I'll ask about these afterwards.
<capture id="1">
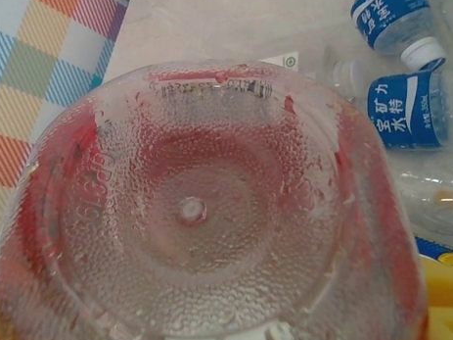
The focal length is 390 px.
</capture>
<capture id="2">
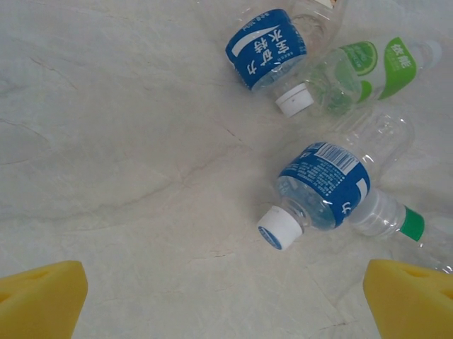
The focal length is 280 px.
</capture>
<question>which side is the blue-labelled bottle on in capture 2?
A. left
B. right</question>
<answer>B</answer>
